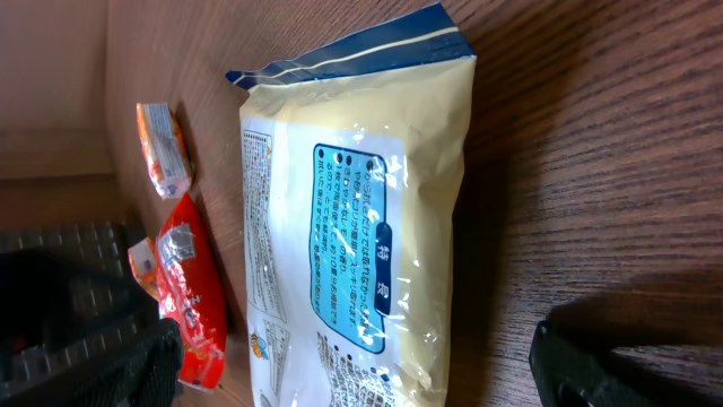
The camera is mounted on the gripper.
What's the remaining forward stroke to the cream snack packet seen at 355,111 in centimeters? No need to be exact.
4 centimeters

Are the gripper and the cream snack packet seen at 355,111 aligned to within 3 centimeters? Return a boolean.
false

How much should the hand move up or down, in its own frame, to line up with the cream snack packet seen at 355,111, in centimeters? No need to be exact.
5 centimeters up

